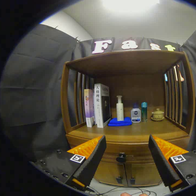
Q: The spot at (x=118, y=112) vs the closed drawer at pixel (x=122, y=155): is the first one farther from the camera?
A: yes
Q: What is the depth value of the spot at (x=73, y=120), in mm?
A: 922 mm
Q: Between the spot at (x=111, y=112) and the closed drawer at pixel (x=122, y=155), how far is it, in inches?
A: 16.1 in
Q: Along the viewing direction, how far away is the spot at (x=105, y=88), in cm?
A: 55.1 cm
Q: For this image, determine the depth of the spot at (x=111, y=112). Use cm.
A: 64.2 cm
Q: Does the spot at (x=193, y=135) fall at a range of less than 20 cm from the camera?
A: no
